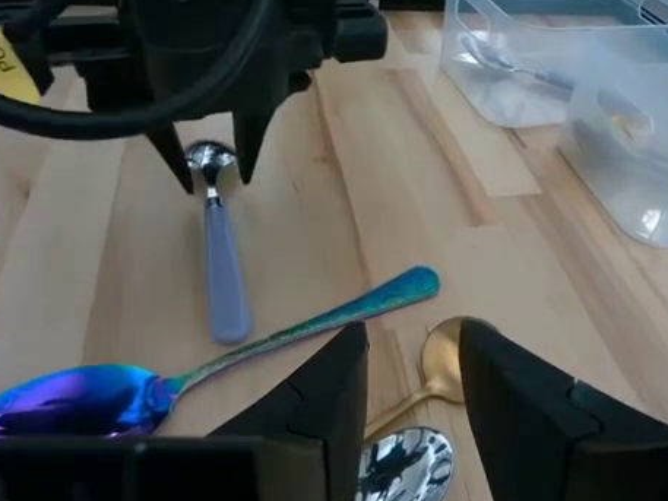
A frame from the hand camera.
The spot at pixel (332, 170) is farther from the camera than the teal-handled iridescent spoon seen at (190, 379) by 11 cm.
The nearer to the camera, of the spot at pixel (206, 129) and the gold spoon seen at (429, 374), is the gold spoon seen at (429, 374).
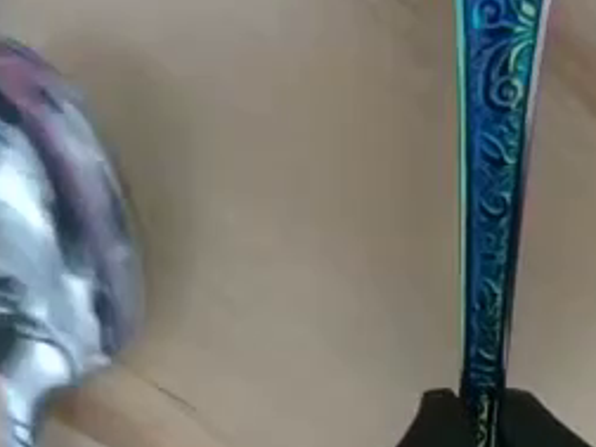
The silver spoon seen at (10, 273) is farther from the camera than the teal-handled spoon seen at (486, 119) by 2 cm.
